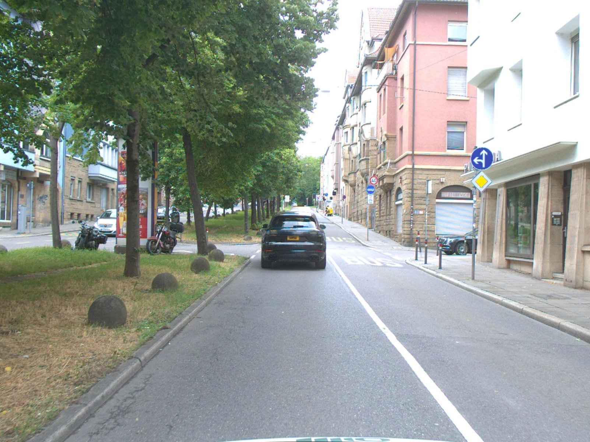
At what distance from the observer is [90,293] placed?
10034 mm

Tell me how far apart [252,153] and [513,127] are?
9302 mm

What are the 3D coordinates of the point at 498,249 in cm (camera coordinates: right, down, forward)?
(667, 88, 1930)

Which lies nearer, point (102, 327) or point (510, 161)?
point (102, 327)

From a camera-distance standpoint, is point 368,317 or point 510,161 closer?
point 368,317

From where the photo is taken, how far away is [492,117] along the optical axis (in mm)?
20901

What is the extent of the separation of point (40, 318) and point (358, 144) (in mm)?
61559

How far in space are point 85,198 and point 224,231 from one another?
17.2m

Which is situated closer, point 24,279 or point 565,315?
point 565,315

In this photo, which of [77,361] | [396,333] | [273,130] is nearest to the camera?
[77,361]

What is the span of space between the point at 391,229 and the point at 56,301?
34596 mm

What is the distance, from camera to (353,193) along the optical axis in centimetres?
7194

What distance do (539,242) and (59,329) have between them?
42.5ft

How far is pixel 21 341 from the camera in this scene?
254 inches

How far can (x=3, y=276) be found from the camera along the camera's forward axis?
1240 cm

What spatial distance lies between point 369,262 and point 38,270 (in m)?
11.7

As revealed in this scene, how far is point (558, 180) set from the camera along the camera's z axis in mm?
15631

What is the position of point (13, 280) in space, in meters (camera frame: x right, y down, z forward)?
(-5.72, 1.15, 12.30)

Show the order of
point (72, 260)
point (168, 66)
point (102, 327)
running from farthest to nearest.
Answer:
point (72, 260) → point (168, 66) → point (102, 327)

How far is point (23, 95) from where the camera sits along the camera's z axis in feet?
47.4

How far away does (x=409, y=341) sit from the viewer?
7.43 metres

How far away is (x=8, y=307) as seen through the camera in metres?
8.29

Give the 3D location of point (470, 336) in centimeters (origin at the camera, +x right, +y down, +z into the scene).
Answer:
(239, 150, 804)
